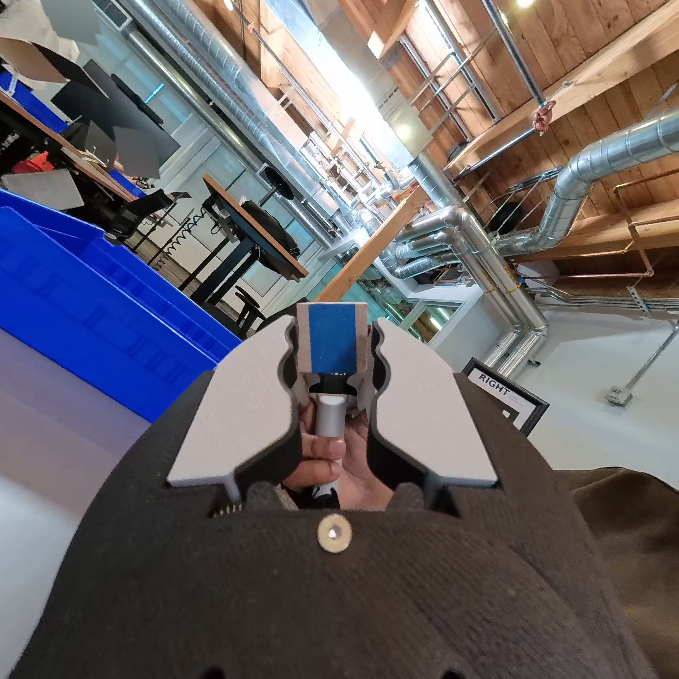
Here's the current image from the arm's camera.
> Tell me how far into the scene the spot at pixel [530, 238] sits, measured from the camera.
7.8 feet
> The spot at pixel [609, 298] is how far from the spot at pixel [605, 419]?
3.7 feet
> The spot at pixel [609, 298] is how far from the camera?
8.4 feet
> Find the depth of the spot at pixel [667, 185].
6.9 feet
